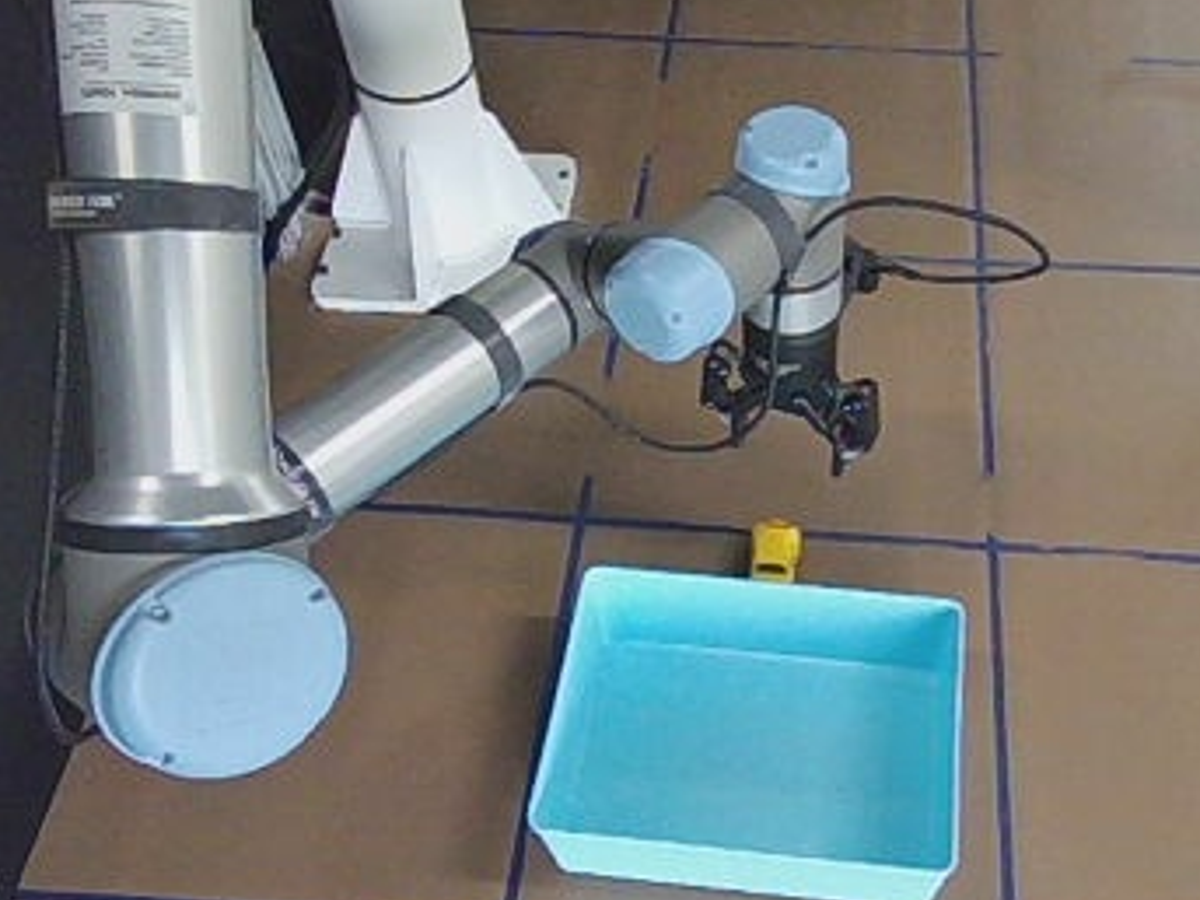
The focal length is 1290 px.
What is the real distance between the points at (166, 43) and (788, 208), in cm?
40.1
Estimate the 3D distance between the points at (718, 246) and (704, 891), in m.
0.51
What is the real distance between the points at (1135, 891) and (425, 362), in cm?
68.3
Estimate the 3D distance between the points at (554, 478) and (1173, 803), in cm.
65.3
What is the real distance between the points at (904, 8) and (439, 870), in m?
1.32
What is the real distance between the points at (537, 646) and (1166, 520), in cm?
61.6
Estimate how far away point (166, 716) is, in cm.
60.3
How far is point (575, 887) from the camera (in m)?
1.04
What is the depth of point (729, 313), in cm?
84.1
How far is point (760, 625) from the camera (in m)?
1.15
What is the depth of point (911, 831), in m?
1.06
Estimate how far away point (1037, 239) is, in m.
1.49
